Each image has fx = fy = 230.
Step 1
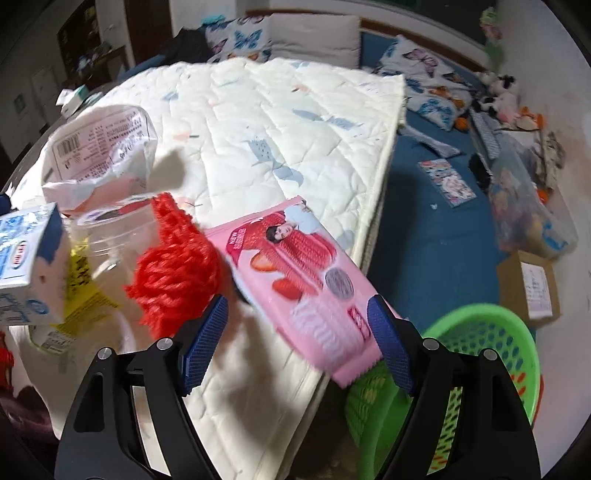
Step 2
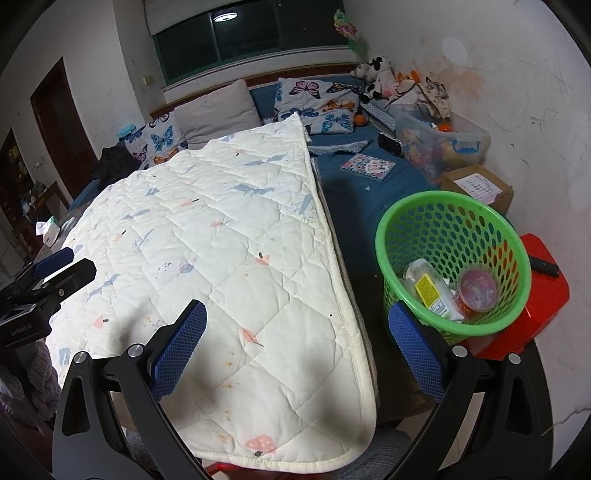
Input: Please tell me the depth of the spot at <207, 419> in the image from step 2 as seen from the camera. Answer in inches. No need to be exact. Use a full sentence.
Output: The range from the camera to the spot at <207, 419> in the image from step 2 is 6 inches.
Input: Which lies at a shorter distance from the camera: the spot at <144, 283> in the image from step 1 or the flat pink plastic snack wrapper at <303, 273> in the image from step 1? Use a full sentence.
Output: Measured from the camera, the closer of the spot at <144, 283> in the image from step 1 and the flat pink plastic snack wrapper at <303, 273> in the image from step 1 is the spot at <144, 283> in the image from step 1.
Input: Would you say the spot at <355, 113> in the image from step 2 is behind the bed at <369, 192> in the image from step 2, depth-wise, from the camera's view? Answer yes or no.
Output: yes
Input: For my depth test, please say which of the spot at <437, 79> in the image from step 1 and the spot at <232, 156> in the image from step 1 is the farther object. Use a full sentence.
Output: Comparing how far the spot at <437, 79> in the image from step 1 and the spot at <232, 156> in the image from step 1 are from the camera, the farther is the spot at <437, 79> in the image from step 1.
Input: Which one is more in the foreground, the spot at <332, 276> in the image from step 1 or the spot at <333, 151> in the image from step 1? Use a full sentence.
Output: Comparing how far the spot at <332, 276> in the image from step 1 and the spot at <333, 151> in the image from step 1 are from the camera, the nearer is the spot at <332, 276> in the image from step 1.
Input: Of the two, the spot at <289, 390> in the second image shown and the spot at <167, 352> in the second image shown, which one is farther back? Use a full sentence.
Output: Of the pair the spot at <289, 390> in the second image shown and the spot at <167, 352> in the second image shown, the one farther out is the spot at <289, 390> in the second image shown.
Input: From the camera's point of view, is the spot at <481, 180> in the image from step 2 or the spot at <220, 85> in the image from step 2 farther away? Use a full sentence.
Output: In terms of distance to the camera, between the spot at <220, 85> in the image from step 2 and the spot at <481, 180> in the image from step 2 the larger belongs to the spot at <220, 85> in the image from step 2.
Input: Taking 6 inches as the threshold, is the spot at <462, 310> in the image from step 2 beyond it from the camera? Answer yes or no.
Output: yes
